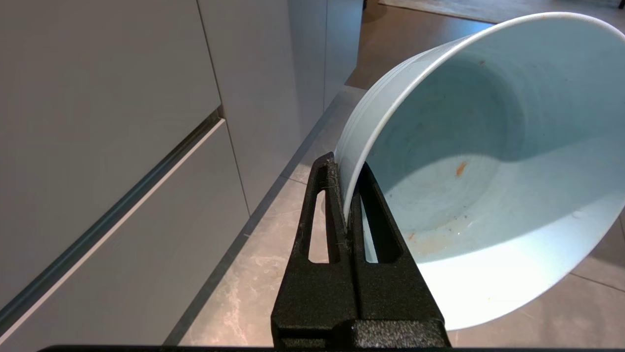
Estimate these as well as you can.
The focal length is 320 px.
From this vantage point, how far off is the surface at (204, 106) (centimetres)? Digits only.
Answer: 52.8
How much distance separates the camera from the surface at (43, 284) (centimetres)? Digits only.
Answer: 37.0
Say the depth of the surface at (336, 126). Give it in centimetres. Digits only.
Answer: 121.5
Tell me how far it is between the surface at (336, 126) and the surface at (36, 303). Give it in centimetres. Digits only.
Answer: 100.0
Give the depth of the surface at (48, 35) relative to the camera. Give it in centimetres. Digits only.
Answer: 29.6
If I'm looking through this camera, how far away is the surface at (599, 332) (centimetres)? Digits only.
Answer: 73.9
